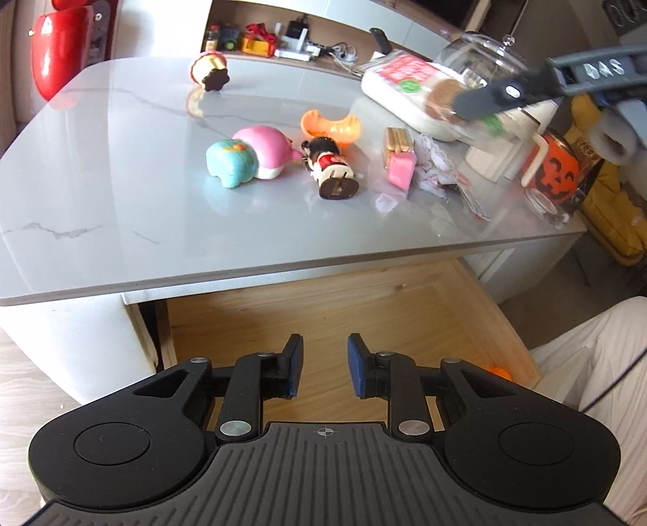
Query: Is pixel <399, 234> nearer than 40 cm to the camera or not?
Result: Yes.
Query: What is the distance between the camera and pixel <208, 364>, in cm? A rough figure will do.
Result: 9 cm.
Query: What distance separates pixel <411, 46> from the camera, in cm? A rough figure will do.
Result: 149 cm.
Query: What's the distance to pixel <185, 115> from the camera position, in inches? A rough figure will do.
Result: 11 in.
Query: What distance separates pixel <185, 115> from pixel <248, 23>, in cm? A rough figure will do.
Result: 156 cm.
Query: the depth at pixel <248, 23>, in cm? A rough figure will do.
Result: 124 cm.
